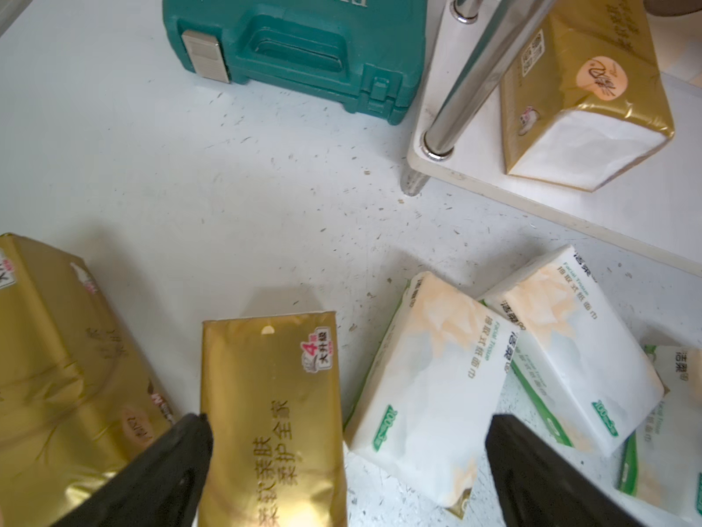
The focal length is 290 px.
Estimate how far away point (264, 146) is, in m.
0.295
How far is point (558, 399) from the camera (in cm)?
23.7
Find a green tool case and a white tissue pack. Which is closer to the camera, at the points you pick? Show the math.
Green tool case: at (338, 50), depth ≈ 28.8 cm
White tissue pack: at (420, 420), depth ≈ 19.9 cm
Comparison: 19.9 < 28.8
Closer to the camera: white tissue pack
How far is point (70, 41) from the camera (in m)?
0.291
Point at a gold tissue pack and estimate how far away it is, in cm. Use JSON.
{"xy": [48, 407], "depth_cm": 15.2}
